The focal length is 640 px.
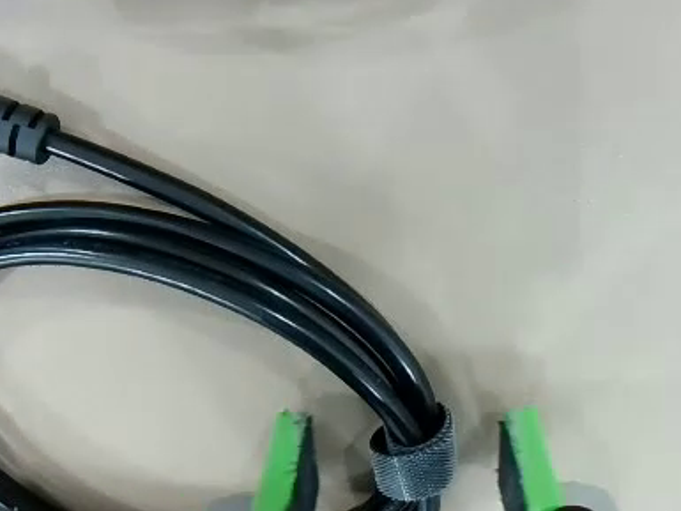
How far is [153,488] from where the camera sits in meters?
0.169

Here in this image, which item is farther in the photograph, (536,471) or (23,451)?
(23,451)

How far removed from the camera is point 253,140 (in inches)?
5.58

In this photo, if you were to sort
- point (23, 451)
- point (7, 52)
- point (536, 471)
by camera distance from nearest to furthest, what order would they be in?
point (536, 471)
point (7, 52)
point (23, 451)

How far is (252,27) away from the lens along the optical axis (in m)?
0.135

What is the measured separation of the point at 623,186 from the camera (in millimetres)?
137

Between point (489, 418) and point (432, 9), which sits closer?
point (432, 9)

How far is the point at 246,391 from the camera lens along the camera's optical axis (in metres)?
0.158

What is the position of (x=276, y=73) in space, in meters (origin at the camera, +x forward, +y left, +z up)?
(0.138, 0.014, 0.040)

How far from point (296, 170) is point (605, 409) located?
9.8 centimetres

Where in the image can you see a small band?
(411, 465)

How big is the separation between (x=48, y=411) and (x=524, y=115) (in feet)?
0.482

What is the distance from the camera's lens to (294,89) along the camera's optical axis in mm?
138

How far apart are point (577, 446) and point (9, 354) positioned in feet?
0.513

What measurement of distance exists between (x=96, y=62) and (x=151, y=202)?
0.036 m

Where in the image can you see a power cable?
[165,273]

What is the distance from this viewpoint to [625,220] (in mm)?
139

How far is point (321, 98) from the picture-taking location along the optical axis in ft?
0.453

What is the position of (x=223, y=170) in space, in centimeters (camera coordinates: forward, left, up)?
(14.4, 2.7, 1.9)
